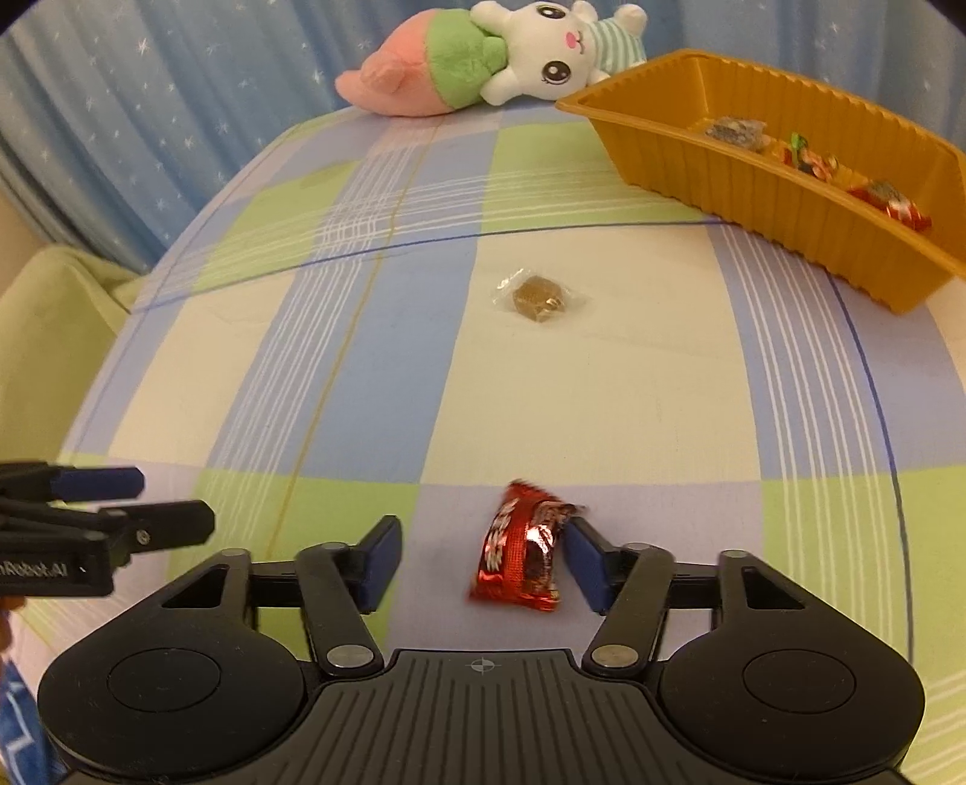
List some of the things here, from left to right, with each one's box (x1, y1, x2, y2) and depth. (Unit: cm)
1. red candy wrapper: [470, 481, 577, 612], 15.7 cm
2. white plush rabbit toy: [470, 0, 647, 106], 33.4 cm
3. clear wrapped brown candy: [494, 269, 581, 323], 22.9 cm
4. clear wrapped brown candy: [705, 117, 770, 152], 24.8 cm
5. red candy wrapper: [784, 133, 839, 184], 21.8 cm

